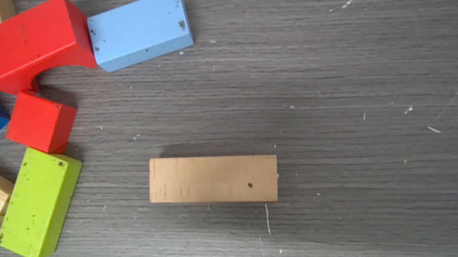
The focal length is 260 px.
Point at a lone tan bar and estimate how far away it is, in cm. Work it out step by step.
Pixel: (213, 179)
Edges: (149, 179), (277, 178)
Size in the image = √((277 - 149)² + (179 - 178)²) = 128 px
Real size ≈ 7.3 cm
Depth = focal length × real size / size in the image = 260 × 7.3 / 128 = 14.8 cm
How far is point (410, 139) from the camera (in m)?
0.148
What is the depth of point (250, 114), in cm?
16.0
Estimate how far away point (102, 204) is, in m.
0.170
